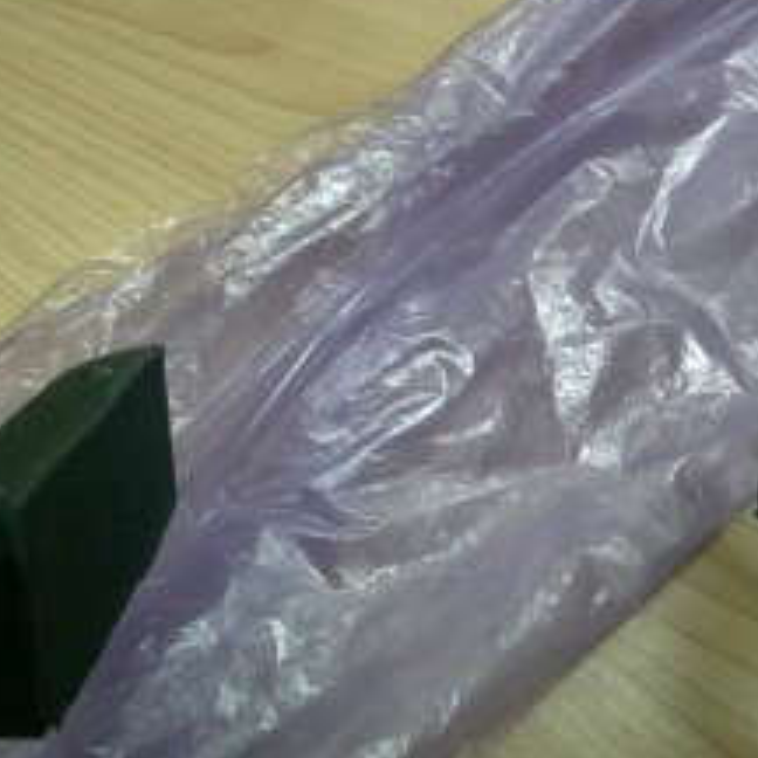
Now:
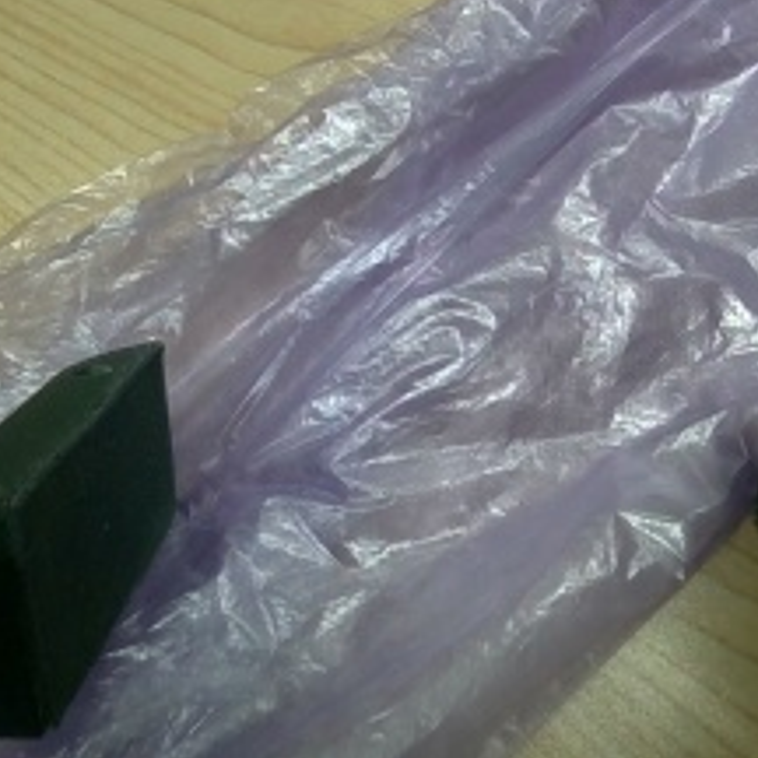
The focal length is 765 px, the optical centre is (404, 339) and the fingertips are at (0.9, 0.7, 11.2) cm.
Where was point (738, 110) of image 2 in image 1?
[702, 164]
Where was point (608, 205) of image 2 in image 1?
[580, 255]
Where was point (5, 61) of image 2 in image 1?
[49, 131]
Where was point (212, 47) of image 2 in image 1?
[234, 113]
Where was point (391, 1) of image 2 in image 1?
[396, 66]
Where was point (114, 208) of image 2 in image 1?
[134, 269]
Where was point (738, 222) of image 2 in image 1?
[700, 271]
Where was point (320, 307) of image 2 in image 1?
[314, 347]
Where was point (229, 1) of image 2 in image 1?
[249, 71]
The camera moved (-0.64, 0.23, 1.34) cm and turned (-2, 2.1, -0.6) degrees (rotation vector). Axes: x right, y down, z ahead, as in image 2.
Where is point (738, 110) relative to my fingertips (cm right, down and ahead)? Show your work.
In image 1: (702, 164)
Lens distortion: small
With the camera's turn undone = (702, 164) rotated by (2, -2.1, 0.6) degrees = (674, 141)
Parallax in x = 674 − 738 = -64 px
Pixels from centre = 674 − 404 = 270 px
Depth = (focal length × move right − pixels from centre × move ahead) ÷ parallax = (765 × (-0.64) − 270 × 1.34) ÷ (-64) = (-489.6 − 361.8) ÷ (-64) = -851.4 ÷ (-64) = 13.3 cm
Right of the camera = (x − centre x) × depth ÷ focal length = (738 − 404) × 13.3 ÷ 765 = 5.8 cm
Down from the camera = (y − centre y) × depth ÷ focal length = (110 − 339) × 13.3 ÷ 765 = -4.0 cm
Offset = (right, down, depth) − fingertips = (5.8, -4.0, 13.3) − (0.9, 0.7, 11.2) = (4.9, -4.7, 2.1) cm
Between the fingers? no
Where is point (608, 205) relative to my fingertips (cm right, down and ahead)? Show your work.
In image 1: (580, 255)
Lens distortion: small
With the camera's turn undone = (580, 255) rotated by (2, -2.1, 0.6) degrees = (552, 230)
Parallax in x = 552 − 608 = -56 px
Pixels from centre = 552 − 404 = 148 px
Depth = (focal length × move right − pixels from centre × move ahead) ÷ parallax = (765 × (-0.64) − 148 × 1.34) ÷ (-56) = (-489.6 − 198.32) ÷ (-56) = -687.92 ÷ (-56) = 12.3 cm
Right of the camera = (x − centre x) × depth ÷ focal length = (608 − 404) × 12.3 ÷ 765 = 3.3 cm
Down from the camera = (y − centre y) × depth ÷ focal length = (205 − 339) × 12.3 ÷ 765 = -2.2 cm
Offset = (right, down, depth) − fingertips = (3.3, -2.2, 12.3) − (0.9, 0.7, 11.2) = (2.4, -2.9, 1.1) cm
Between the fingers? no
